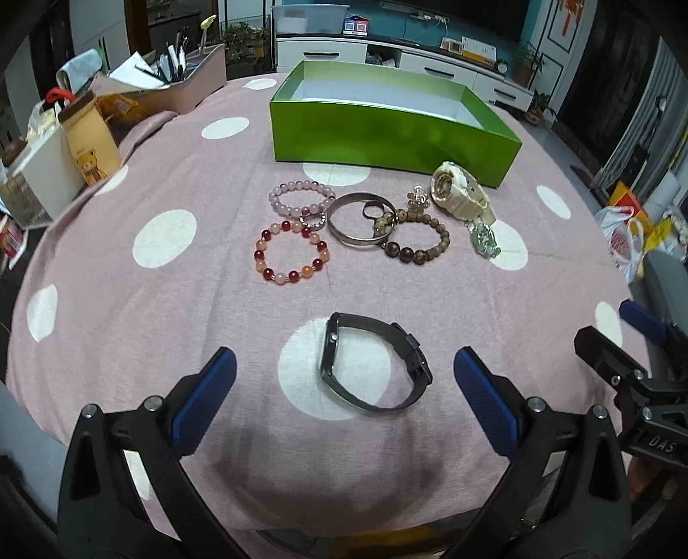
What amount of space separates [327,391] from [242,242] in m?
0.14

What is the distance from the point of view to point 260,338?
6.57 inches

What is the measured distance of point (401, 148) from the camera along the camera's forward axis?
0.25 metres

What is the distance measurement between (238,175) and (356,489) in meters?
0.30

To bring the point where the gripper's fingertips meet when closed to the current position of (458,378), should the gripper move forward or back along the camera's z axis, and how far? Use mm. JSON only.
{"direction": "back", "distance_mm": 27}

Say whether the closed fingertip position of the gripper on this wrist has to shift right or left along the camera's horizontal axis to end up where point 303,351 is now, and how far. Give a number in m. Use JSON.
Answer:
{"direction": "left", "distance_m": 0.026}

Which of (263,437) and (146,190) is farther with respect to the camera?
(146,190)

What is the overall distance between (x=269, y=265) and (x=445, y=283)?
0.459 ft

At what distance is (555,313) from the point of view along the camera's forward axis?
19.5 centimetres

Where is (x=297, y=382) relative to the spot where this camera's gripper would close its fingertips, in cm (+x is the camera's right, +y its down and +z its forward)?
(-2.9, 3.4, 2.3)

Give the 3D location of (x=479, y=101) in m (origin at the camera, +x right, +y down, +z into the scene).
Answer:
(0.205, -0.259, 0.299)

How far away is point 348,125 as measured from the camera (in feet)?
0.76

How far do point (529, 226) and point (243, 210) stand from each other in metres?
0.32

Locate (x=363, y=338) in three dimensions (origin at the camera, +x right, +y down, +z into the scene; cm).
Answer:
(1.3, 4.4, 17.3)

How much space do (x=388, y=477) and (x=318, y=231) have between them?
0.19m

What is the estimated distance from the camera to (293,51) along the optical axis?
1276 millimetres

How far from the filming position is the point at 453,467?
12.7 cm

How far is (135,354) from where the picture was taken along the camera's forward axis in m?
0.14

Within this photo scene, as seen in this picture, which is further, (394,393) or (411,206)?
(411,206)

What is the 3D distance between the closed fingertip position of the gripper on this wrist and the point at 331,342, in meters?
0.01

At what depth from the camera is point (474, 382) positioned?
8.6 centimetres

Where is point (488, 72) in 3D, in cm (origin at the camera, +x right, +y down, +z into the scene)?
(107.9, -150.0, 131.9)

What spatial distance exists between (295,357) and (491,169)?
0.945ft

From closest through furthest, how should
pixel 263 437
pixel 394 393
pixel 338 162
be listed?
pixel 263 437, pixel 394 393, pixel 338 162

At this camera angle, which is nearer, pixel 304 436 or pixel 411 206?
pixel 304 436

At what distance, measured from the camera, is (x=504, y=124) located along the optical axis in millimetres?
248

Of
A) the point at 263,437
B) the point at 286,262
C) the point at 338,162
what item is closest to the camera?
the point at 263,437
